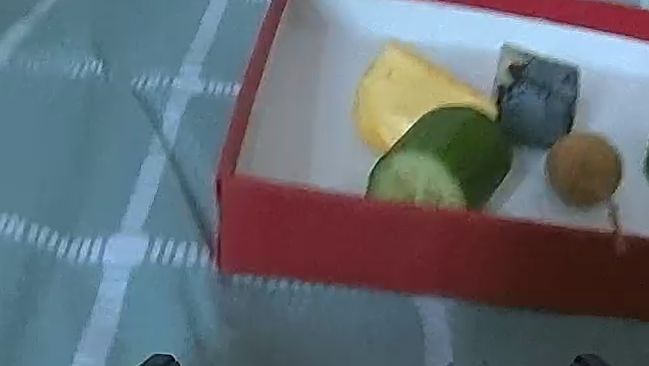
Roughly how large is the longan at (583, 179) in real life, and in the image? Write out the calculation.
Physical size ≈ 2.7 cm
Edges: (583, 130), (583, 208)
Apparent size = 208 − 130 = 78 px
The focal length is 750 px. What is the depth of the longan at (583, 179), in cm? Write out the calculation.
Depth = focal length × physical size ÷ apparent size = 750 × 2.7 ÷ 78 = 26.0 cm
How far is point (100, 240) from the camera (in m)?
0.212
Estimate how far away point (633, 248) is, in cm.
20.0
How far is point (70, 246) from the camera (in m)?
0.208
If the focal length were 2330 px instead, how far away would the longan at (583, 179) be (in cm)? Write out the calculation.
Depth = focal length × physical size ÷ apparent size = 2330 × 2.7 ÷ 78 = 80.7 cm
